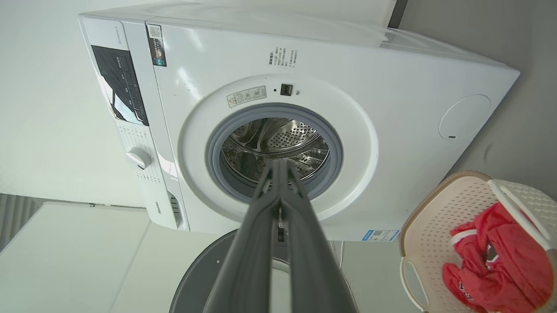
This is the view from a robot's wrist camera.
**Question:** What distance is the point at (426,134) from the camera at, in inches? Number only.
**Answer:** 18.8

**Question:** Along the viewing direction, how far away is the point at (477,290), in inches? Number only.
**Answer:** 14.9

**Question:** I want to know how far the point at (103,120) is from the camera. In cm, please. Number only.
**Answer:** 105.4

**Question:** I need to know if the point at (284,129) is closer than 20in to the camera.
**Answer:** no

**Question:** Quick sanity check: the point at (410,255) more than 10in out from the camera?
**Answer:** yes

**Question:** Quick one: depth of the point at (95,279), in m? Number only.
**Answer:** 1.066

